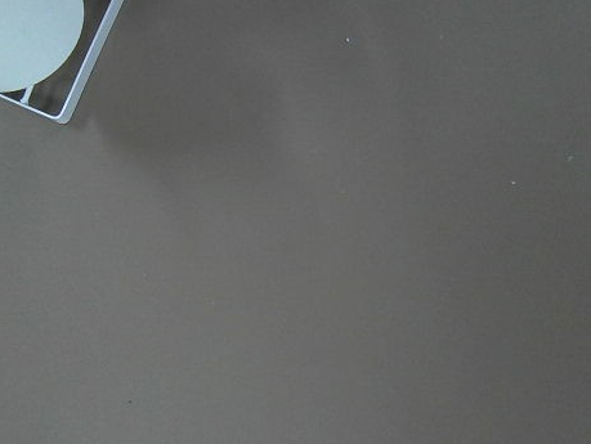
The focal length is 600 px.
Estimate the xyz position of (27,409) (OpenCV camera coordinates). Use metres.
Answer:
(-0.166, 0.116, 0.361)

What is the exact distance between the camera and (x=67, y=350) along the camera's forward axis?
36.4 centimetres

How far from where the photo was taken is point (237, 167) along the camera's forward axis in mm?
375

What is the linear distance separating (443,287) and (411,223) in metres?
0.04

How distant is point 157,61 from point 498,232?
24.0 centimetres

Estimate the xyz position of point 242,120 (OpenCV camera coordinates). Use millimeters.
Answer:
(-33, -64, 377)

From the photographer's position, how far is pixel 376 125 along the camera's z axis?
38.1 cm

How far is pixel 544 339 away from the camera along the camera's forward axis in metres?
0.38

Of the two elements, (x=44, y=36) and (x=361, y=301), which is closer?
(x=44, y=36)

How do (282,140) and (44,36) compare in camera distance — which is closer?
(44,36)

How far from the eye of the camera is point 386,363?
0.37m

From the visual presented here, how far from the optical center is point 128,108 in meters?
0.37

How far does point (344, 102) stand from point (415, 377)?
17.8cm

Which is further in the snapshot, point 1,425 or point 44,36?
point 1,425

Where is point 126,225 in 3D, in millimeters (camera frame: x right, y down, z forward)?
(-105, 2, 370)

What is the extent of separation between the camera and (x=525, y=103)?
38.7 cm

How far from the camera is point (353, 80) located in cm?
38.2

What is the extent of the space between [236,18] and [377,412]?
0.860ft

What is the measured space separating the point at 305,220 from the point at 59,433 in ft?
0.66

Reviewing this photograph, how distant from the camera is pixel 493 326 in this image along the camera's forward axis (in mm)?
378

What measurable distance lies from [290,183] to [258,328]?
9.3 centimetres
